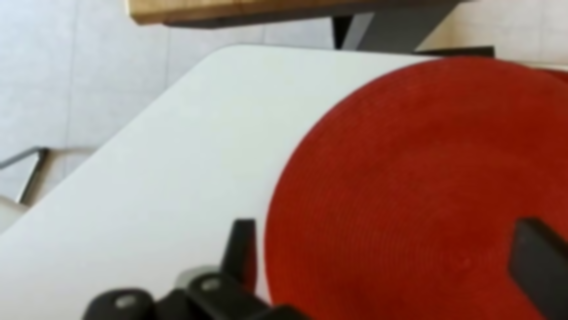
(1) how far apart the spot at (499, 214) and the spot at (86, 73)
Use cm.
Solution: 116.5 centimetres
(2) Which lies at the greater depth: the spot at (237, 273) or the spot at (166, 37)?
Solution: The spot at (166, 37)
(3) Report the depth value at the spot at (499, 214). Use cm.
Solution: 44.0 centimetres
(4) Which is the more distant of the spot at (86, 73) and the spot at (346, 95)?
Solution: The spot at (86, 73)
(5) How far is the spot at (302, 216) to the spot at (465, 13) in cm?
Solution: 109.8 centimetres
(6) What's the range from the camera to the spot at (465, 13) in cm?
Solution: 131.6 centimetres
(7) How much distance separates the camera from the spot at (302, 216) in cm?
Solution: 44.2 centimetres
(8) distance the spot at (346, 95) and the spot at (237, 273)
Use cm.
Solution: 34.1 centimetres
